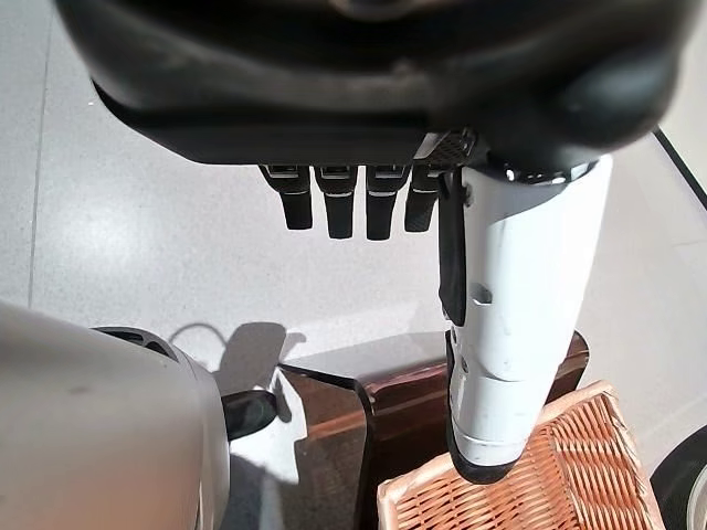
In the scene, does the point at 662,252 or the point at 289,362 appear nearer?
the point at 289,362

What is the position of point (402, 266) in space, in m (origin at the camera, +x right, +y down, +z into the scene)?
(0.084, 0.012, 0.720)

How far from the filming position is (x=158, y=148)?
0.647 metres

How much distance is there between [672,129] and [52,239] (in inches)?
65.73

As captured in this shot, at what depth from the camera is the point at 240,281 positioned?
0.603 m

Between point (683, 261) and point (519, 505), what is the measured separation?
3.558 ft

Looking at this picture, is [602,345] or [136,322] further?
[602,345]

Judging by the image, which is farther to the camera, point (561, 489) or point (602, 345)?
point (602, 345)

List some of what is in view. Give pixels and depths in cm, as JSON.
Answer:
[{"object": "dark brown stand", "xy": [409, 420], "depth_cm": 29.0}]

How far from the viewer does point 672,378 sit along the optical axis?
84.3cm

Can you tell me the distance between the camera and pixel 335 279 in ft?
2.169

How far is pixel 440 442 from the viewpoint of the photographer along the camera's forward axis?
1.016 feet

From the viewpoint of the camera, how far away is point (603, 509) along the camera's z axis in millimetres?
321

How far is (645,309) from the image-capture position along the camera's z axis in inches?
35.34

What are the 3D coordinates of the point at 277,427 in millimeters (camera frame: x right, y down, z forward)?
(-125, 251, 537)

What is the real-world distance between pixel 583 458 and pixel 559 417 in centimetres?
4.3

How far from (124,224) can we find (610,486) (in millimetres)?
710

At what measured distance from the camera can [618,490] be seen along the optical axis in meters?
0.317
